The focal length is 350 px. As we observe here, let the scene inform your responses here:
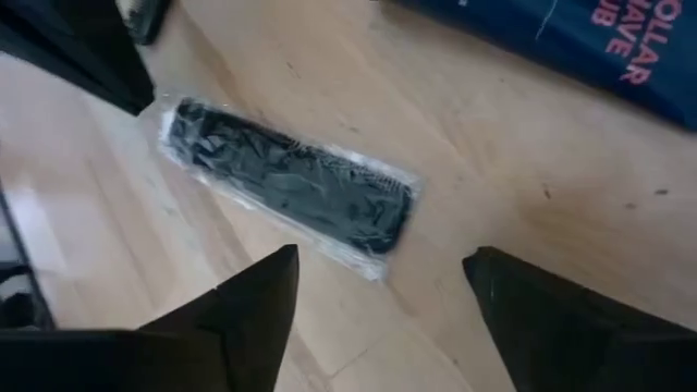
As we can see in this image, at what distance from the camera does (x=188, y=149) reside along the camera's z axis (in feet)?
0.44

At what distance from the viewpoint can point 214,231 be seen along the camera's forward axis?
0.13 meters

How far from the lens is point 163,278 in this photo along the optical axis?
0.475ft

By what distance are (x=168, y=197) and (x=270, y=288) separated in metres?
0.09

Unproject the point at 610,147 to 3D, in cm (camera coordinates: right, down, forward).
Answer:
(5.8, -1.2, 7.9)

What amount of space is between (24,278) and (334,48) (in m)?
0.22

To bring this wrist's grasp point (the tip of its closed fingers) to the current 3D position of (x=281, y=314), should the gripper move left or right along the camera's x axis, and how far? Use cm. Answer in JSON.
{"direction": "left", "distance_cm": 2.7}

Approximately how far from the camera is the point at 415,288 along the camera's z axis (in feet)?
0.33

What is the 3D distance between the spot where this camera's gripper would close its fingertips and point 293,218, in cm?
3.2

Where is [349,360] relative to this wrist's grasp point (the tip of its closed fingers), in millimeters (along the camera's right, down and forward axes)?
(-11, 32, 2)

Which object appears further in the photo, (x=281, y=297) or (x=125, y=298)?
(x=125, y=298)

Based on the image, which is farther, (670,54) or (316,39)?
(316,39)

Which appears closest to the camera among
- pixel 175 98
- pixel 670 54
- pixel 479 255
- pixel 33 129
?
pixel 670 54

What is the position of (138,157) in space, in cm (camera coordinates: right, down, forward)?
(-8.8, -1.8, 14.8)

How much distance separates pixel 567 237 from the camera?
83 millimetres

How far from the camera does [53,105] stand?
6.88 inches

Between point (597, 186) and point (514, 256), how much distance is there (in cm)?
2.4

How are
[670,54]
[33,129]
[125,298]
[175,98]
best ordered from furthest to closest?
[33,129] → [125,298] → [175,98] → [670,54]

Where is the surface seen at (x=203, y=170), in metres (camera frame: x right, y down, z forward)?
(-0.054, -0.011, 0.132)

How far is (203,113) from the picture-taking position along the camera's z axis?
0.428 feet

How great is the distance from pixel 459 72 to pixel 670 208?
0.06m

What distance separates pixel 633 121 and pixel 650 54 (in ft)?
0.04

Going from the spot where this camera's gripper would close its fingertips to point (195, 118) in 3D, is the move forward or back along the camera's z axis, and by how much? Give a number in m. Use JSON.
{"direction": "forward", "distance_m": 0.023}

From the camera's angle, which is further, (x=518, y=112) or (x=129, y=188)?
(x=129, y=188)

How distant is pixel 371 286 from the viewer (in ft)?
0.35

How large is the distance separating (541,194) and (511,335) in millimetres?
35

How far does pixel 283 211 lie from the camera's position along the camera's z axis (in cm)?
11.8
